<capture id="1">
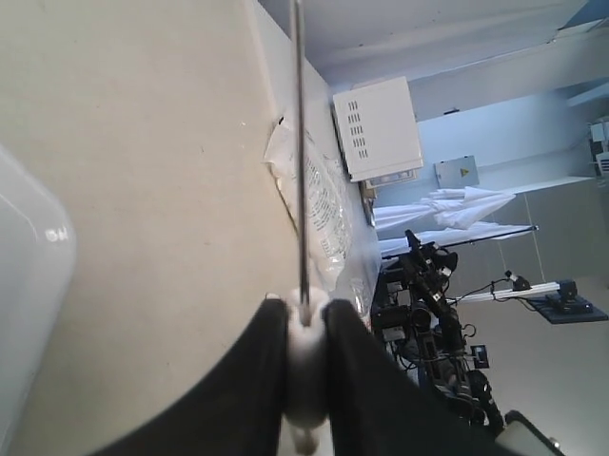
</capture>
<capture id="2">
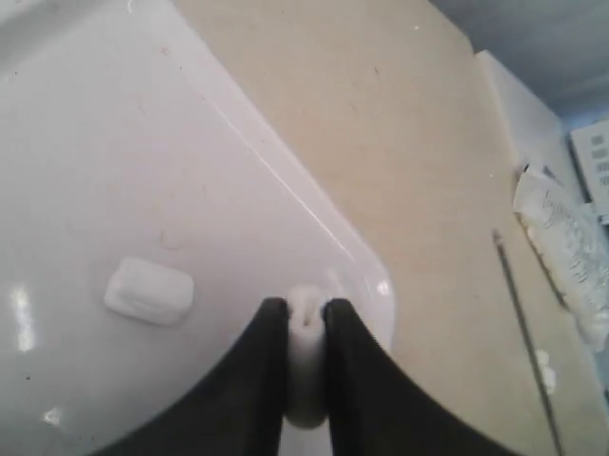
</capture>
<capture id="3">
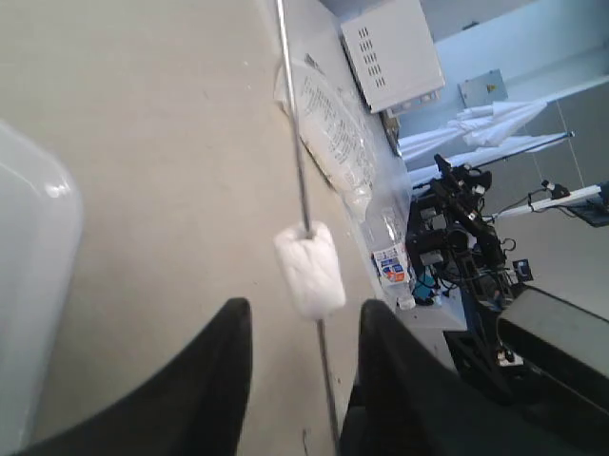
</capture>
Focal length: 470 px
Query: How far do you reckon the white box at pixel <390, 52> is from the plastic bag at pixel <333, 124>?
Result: The distance from the white box at pixel <390, 52> to the plastic bag at pixel <333, 124> is 80.1 cm.
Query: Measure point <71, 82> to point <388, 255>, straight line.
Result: Taking depth into account, point <71, 82> and point <388, 255> are 64.1 cm apart.
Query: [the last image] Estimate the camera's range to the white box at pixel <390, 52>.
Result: The white box at pixel <390, 52> sits 141.6 cm from the camera.
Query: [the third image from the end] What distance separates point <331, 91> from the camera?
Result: Point <331, 91> lies at roughly 169.7 cm from the camera.
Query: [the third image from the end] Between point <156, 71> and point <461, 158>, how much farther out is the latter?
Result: Seen from the camera, point <461, 158> lies further off than point <156, 71> by about 480.0 cm.
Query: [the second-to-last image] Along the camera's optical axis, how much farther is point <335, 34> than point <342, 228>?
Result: The additional distance from the camera to point <335, 34>, beyond point <342, 228>, is 9.9 cm.
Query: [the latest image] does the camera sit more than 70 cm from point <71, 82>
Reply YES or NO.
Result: NO
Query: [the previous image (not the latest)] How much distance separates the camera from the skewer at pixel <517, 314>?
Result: Along the camera's viewing axis, the skewer at pixel <517, 314> is 55.2 cm out.
